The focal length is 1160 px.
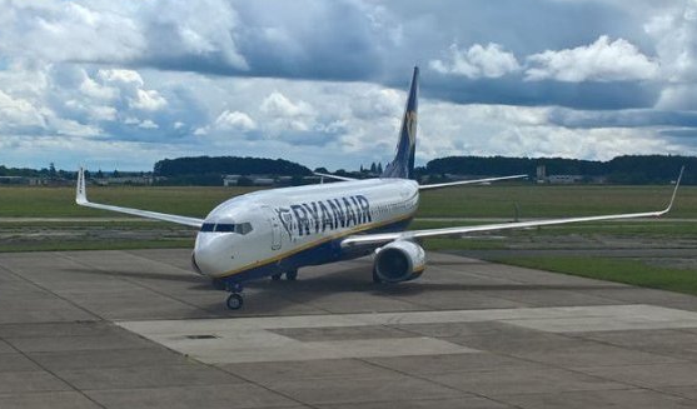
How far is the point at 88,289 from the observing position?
45371 millimetres

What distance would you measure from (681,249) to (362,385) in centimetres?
4678

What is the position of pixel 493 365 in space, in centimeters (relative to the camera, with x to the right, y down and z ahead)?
(361, 401, 2903)

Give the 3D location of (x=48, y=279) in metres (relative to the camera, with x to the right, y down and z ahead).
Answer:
(-12.73, 3.19, 48.96)

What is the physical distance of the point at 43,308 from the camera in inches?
1558

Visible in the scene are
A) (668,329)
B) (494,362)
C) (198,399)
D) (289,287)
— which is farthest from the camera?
(289,287)

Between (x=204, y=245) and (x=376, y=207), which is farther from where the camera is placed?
(x=376, y=207)

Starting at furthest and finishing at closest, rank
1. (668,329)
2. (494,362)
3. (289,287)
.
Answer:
(289,287)
(668,329)
(494,362)

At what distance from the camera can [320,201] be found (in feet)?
156

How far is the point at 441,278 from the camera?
5159cm

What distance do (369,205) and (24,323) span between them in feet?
69.7

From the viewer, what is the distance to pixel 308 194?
4775 centimetres

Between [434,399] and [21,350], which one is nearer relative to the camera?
[434,399]

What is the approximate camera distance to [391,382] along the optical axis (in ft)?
87.3

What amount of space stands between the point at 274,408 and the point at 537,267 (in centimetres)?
3514

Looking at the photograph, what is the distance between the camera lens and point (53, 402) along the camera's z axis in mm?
23839

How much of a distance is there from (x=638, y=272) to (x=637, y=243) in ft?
70.0

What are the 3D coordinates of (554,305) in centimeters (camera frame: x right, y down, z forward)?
(741, 364, 4192)

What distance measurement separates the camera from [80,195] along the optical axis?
58202mm

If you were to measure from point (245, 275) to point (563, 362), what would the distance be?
13.7m

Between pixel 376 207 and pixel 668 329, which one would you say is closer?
pixel 668 329

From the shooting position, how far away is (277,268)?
42520mm

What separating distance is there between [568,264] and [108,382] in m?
35.4
